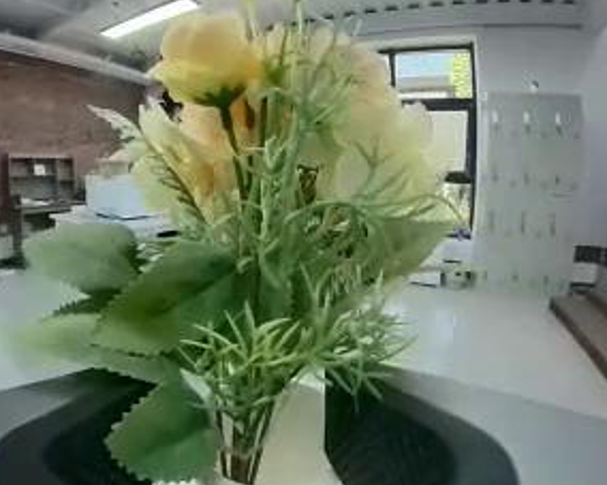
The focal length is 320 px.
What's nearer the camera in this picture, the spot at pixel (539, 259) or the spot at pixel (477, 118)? the spot at pixel (539, 259)
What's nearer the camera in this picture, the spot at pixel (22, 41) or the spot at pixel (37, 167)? the spot at pixel (22, 41)
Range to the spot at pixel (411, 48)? 3.28 meters
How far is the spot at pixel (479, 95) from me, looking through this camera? 3.01 meters
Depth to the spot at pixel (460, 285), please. 3.01 meters
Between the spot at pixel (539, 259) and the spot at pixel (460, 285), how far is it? 0.75 meters
